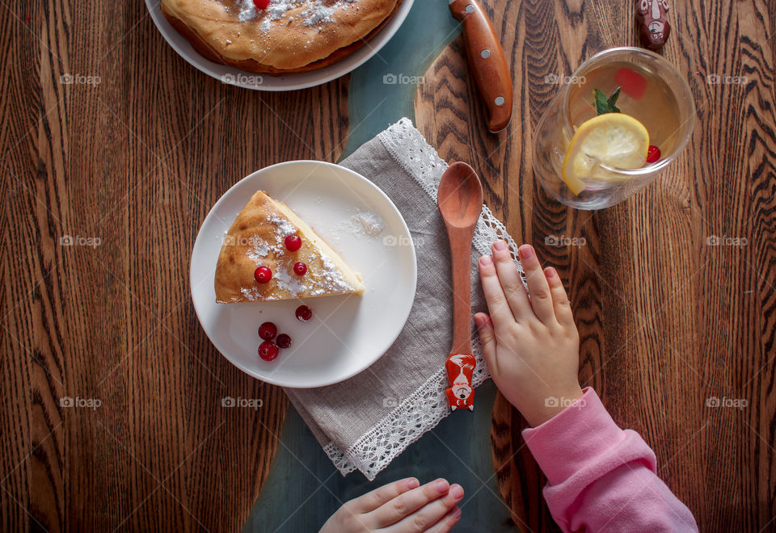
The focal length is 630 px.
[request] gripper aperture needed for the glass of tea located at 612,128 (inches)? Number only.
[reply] 3.6
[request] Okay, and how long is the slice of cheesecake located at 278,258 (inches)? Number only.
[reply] 3.8
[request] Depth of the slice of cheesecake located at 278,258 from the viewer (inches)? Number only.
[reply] 16.7
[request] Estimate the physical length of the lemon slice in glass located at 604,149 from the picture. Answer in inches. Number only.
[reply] 2.3
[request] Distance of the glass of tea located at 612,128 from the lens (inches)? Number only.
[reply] 15.4
